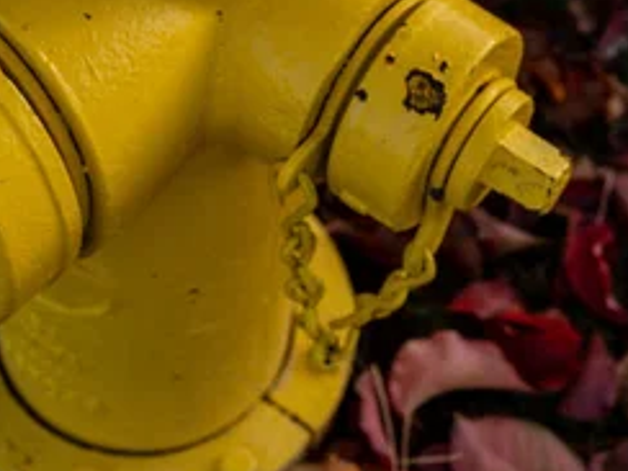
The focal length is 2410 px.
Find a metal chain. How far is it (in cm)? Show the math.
Pixel: (312, 284)
Opposite edges: (294, 153), (374, 320)
Apparent span = sqrt((374 - 294)^2 + (320 - 153)^2) = 185 px
Actual span: about 9.9 cm
Depth = focal length * actual span / apparent span = 2410 * 9.9 / 185 = 129.0 cm
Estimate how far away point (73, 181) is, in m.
1.203
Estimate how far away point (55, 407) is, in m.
1.519
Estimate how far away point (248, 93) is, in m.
1.269
